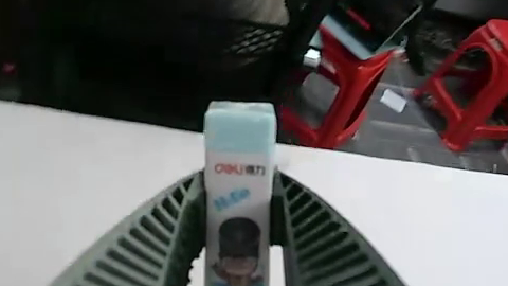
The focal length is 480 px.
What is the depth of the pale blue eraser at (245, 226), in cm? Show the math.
Physical size ≈ 1.6 cm
Opposite edges: (205, 226), (269, 226)
Size in pixels = 269 − 205 = 64 px
Depth = focal length × physical size ÷ size in pixels = 480 × 1.6 ÷ 64 = 12.0 cm
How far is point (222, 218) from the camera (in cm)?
12.4
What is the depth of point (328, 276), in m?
0.093
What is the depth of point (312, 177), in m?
0.538
